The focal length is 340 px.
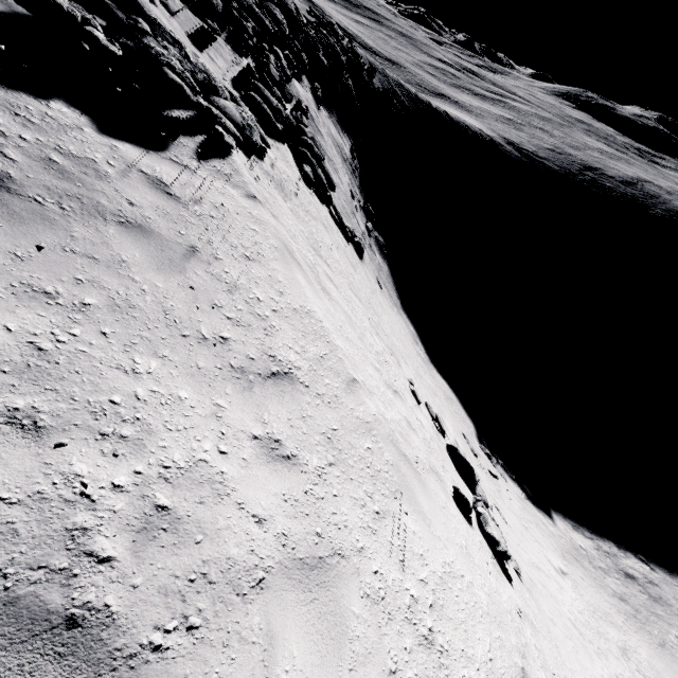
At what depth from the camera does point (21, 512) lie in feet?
6.50

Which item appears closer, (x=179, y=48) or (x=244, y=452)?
(x=244, y=452)

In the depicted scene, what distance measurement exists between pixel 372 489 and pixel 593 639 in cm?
1721

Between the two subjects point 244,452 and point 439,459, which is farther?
point 439,459

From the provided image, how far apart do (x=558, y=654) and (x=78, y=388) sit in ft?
32.7

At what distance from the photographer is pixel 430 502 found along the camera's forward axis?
5.33m

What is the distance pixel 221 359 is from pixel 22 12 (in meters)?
6.87

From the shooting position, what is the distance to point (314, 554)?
10.3 feet

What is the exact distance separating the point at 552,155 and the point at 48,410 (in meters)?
81.8

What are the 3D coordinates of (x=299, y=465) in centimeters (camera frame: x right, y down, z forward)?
(-44, 141, 377)

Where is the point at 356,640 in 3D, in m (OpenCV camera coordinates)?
(0.15, 2.54, 2.86)

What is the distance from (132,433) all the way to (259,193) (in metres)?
5.89

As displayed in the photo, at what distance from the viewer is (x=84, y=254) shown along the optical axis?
139 inches

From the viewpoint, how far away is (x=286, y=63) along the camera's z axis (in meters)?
16.6

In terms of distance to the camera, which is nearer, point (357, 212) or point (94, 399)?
point (94, 399)

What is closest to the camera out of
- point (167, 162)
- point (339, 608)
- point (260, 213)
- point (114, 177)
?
point (339, 608)

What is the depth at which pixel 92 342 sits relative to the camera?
305 cm

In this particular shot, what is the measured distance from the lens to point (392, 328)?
1717cm

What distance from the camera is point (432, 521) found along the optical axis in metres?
4.81

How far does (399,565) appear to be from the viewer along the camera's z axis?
3.79 m

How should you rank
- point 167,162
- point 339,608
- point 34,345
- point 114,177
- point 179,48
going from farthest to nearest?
point 179,48
point 167,162
point 114,177
point 339,608
point 34,345

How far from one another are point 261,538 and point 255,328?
2.58 meters

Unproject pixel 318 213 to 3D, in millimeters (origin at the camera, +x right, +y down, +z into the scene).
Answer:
(-743, -4516, 12195)
